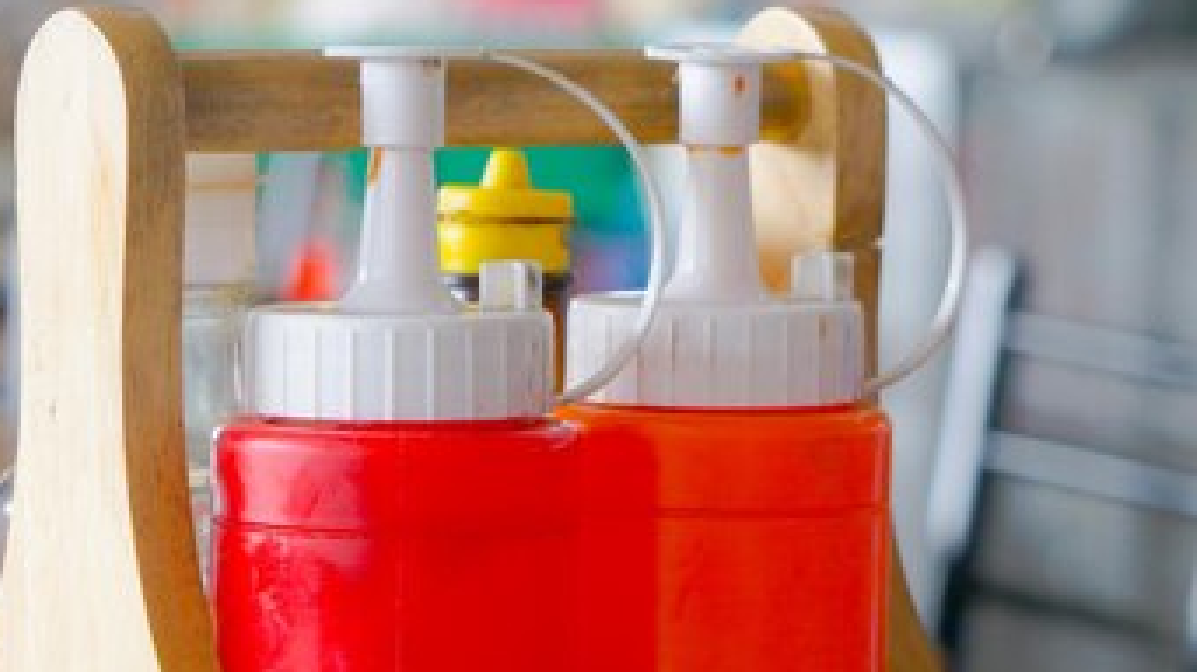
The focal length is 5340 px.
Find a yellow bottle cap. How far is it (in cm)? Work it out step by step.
Pixel: (502, 218)
Endpoints: (439, 222), (572, 215)
Size in the image = sqrt((572 - 439)^2 + (222 - 215)^2) = 133 px
True size ≈ 2.4 cm
Distance = focal length * true size / size in the image = 5340 * 2.4 / 133 = 96.4 cm
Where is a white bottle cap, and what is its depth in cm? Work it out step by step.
Pixel: (400, 295)
Endpoints: (397, 421), (400, 50)
Size in the image = sqrt((400 - 397)^2 + (421 - 50)^2) = 371 px
True size ≈ 6.1 cm
Distance = focal length * true size / size in the image = 5340 * 6.1 / 371 = 87.8 cm
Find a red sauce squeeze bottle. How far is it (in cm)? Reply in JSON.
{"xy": [411, 582], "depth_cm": 87.1}
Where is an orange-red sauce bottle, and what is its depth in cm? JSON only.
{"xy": [733, 586], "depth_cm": 90.8}
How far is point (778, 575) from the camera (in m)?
0.910
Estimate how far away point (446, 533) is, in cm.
87.0
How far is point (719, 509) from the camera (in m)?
0.905
